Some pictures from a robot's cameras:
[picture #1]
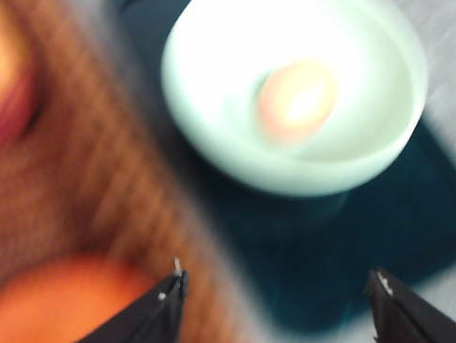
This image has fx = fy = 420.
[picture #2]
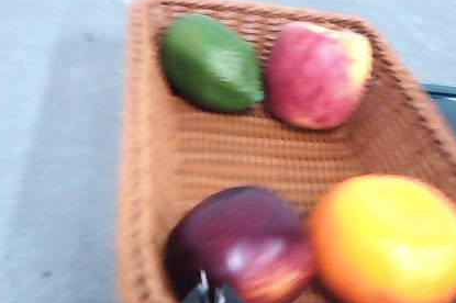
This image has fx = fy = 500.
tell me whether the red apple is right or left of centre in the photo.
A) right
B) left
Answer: A) right
